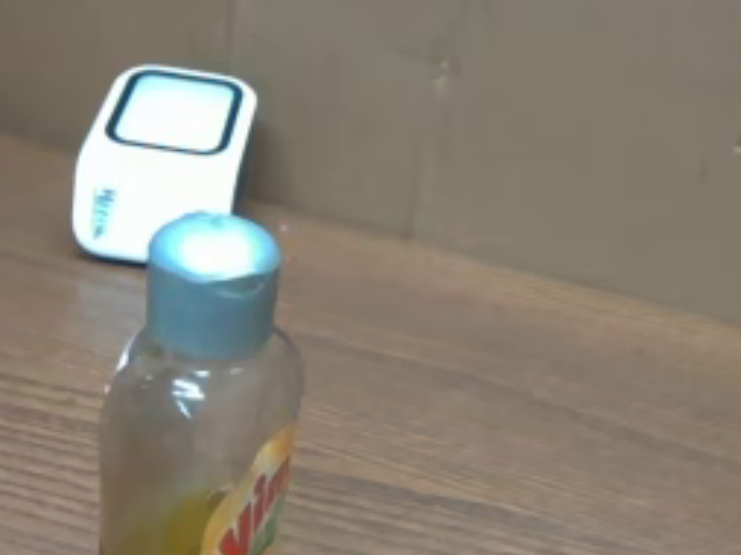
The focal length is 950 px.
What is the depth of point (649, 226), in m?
0.615
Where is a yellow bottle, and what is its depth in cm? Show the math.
Pixel: (211, 375)
Edges: (104, 493), (281, 512)
Apparent span = √((281 - 104)² + (512 - 493)²) = 178 px
Real span ≈ 4.4 cm
Depth = focal length × real span / apparent span = 950 × 4.4 / 178 = 23.5 cm
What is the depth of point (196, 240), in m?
0.222
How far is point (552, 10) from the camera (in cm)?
58.1
